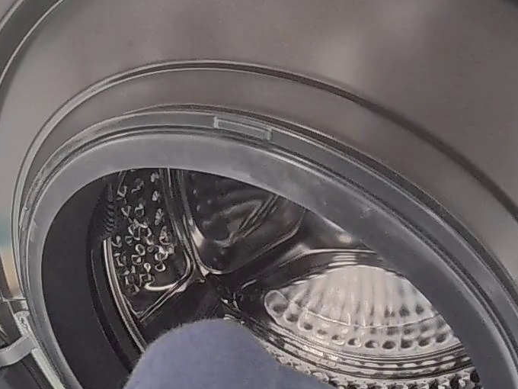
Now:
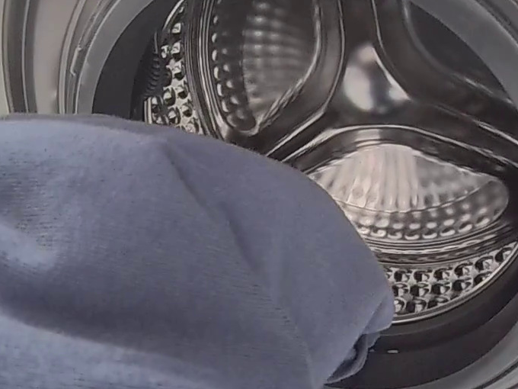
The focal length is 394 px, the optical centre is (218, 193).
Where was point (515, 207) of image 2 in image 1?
hidden
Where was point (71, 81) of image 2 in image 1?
[22, 235]
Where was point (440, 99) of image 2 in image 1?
hidden
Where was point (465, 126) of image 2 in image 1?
hidden
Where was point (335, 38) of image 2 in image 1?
hidden
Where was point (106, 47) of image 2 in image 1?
[50, 213]
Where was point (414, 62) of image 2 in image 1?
hidden
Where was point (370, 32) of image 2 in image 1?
hidden
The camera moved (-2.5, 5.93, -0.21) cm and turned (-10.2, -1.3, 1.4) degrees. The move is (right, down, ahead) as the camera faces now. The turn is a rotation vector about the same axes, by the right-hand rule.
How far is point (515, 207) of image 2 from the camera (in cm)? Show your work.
Same point in image 1: hidden, so can't triangulate
Depth: about 40.2 cm
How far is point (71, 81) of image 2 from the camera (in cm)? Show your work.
Same point in image 1: (22, 235)
Lens distortion: too large to triangulate
Depth: about 24.4 cm
